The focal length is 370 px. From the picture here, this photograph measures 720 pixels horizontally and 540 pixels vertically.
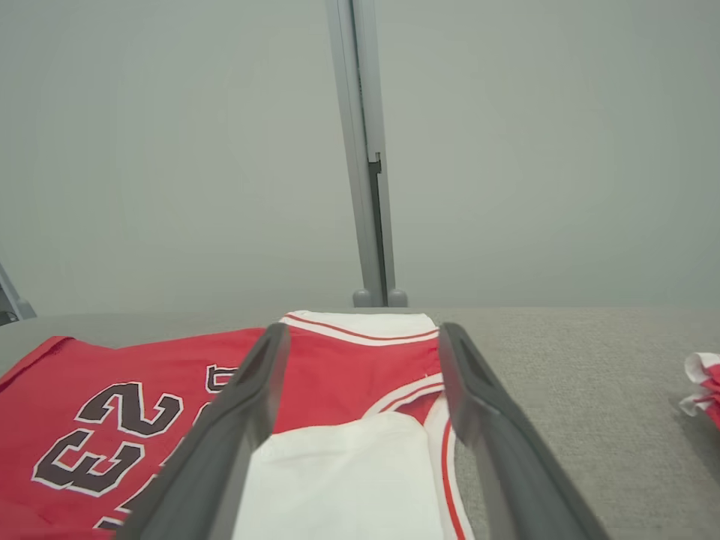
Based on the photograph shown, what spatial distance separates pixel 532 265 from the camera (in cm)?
67.7

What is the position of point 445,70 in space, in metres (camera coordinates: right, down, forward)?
(0.131, -0.307, 0.592)

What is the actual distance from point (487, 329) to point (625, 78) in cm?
46.4

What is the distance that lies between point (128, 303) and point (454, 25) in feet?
2.997

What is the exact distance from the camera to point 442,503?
0.600 ft

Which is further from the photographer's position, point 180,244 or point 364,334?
point 180,244

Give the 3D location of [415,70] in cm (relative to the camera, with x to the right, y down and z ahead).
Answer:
(8.6, -31.1, 60.1)

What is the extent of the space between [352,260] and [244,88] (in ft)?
1.188

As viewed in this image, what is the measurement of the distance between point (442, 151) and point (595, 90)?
0.232 meters

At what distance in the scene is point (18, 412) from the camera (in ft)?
0.911

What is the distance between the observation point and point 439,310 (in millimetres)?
410

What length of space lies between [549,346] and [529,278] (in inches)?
15.90

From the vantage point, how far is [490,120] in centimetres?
60.4

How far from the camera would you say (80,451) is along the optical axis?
0.788 ft

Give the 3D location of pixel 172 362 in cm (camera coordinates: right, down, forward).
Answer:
(-16.9, 8.3, 32.1)

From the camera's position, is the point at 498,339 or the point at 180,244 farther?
the point at 180,244

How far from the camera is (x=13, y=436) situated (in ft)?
0.841

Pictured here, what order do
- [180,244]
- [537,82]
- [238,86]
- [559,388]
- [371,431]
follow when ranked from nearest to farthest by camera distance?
[371,431] → [559,388] → [537,82] → [238,86] → [180,244]

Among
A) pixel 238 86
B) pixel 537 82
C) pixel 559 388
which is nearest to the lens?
pixel 559 388

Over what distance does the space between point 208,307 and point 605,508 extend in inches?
33.23

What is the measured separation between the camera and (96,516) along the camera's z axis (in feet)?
0.638

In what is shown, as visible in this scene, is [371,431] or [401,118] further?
[401,118]

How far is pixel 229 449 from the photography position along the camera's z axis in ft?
0.214
